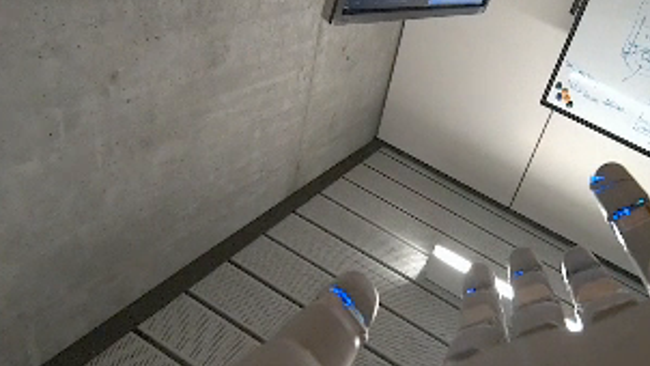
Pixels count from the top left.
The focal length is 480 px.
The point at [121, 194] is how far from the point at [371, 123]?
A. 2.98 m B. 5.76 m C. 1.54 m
C. 1.54 m
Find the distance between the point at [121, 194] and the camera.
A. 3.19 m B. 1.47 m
B. 1.47 m
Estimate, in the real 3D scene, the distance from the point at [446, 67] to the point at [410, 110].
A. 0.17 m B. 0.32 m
B. 0.32 m
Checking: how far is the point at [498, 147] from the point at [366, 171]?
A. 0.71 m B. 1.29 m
A. 0.71 m
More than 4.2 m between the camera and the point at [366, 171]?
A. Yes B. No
B. No
